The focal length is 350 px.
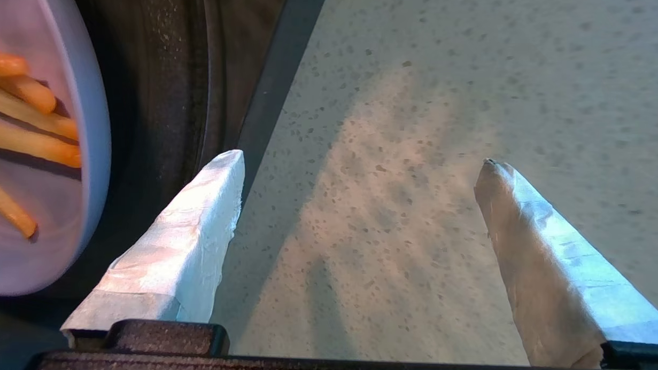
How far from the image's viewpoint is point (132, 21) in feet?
0.429

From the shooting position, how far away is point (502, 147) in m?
0.159

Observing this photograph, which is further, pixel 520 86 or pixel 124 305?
pixel 520 86

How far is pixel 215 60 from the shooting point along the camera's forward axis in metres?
0.127

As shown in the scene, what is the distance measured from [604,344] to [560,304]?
0.040ft

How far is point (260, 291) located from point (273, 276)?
16mm

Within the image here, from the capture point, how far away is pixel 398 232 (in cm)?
18.7

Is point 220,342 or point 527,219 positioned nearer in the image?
point 220,342

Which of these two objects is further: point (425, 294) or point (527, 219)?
point (425, 294)

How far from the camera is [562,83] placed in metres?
0.145

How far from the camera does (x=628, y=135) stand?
14.4 cm

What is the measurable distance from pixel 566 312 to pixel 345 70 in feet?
0.443

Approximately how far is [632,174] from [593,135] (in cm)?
2.4

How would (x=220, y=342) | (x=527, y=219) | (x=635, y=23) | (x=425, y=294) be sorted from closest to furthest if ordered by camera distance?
(x=220, y=342) < (x=527, y=219) < (x=635, y=23) < (x=425, y=294)

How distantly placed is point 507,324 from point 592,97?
0.121 meters

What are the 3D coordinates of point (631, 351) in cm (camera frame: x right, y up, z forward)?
(5.4, -3.0, 6.0)

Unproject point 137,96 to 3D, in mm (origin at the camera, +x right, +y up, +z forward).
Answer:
(-80, 37, 142)

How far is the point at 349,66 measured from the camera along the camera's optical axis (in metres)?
0.168

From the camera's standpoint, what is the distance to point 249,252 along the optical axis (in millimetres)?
219

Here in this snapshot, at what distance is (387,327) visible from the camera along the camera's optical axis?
20.7 centimetres

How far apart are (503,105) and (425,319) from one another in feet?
0.406

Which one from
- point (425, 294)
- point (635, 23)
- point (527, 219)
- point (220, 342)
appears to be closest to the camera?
point (220, 342)

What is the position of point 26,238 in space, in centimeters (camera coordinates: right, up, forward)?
(-15.1, -2.7, 16.9)
